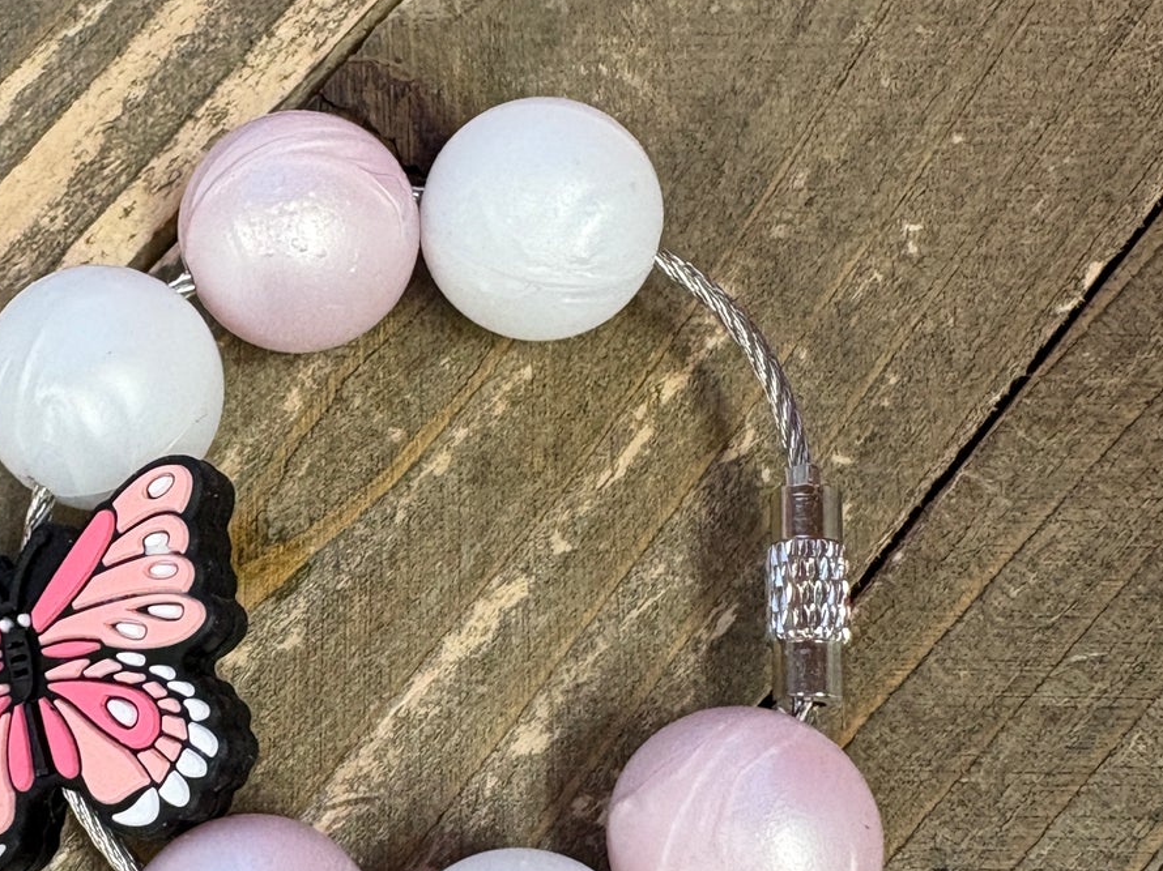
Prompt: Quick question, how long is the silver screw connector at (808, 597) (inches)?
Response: 0.7 inches.

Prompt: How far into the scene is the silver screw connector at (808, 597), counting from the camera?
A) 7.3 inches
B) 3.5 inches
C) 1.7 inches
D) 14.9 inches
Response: A) 7.3 inches

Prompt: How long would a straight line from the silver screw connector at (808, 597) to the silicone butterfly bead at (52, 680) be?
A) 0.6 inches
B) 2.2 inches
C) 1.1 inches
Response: B) 2.2 inches

